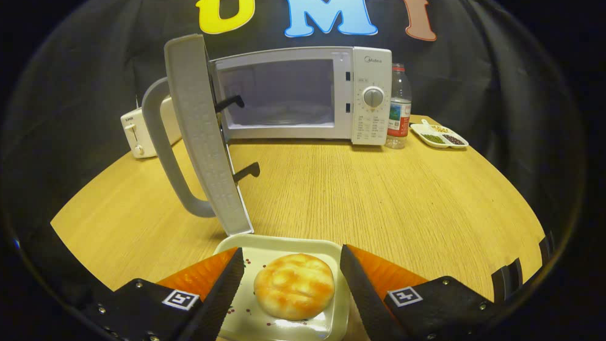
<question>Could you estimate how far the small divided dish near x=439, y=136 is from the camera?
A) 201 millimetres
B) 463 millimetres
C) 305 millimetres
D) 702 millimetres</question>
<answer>B</answer>
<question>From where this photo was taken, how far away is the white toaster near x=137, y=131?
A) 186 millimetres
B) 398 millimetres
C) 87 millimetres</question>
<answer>B</answer>
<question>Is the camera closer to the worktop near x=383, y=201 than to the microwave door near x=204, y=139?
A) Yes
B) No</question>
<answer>B</answer>
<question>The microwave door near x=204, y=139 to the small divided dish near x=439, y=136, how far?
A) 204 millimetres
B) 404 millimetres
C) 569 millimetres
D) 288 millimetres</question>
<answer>C</answer>
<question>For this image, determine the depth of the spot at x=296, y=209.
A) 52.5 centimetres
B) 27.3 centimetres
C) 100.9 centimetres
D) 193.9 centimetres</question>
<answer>B</answer>
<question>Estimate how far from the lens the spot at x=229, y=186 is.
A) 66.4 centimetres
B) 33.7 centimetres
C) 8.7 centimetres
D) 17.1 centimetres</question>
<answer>D</answer>
